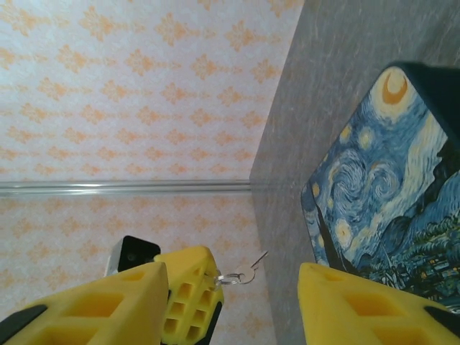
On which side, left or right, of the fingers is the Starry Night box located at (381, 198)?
right
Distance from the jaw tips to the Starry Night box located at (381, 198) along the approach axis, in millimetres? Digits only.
82
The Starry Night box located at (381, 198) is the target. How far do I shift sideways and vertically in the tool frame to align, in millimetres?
right by 93; down by 20
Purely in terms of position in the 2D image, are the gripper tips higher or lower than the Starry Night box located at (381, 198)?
lower
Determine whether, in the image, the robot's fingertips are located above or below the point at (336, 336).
above
